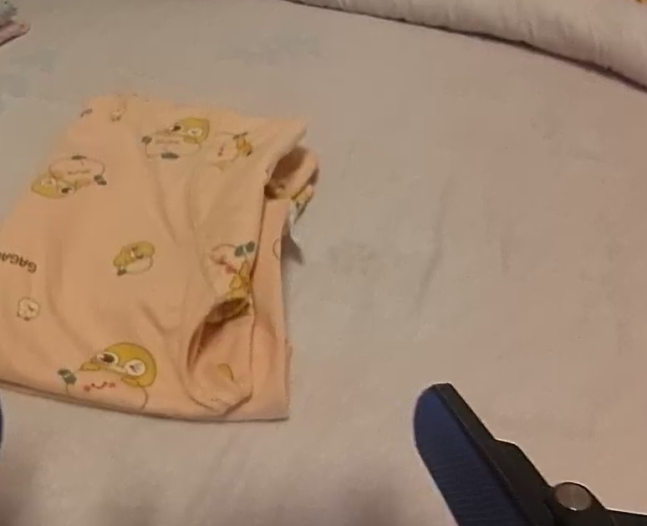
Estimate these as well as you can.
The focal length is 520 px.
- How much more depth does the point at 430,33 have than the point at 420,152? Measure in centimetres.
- 14.4 cm
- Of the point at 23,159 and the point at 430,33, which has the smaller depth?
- the point at 23,159
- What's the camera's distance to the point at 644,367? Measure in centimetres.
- 20.5 cm
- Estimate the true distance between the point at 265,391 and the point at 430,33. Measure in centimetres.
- 38.4 cm
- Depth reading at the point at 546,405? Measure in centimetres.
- 19.2 cm
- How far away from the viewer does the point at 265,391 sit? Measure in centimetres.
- 18.9 cm
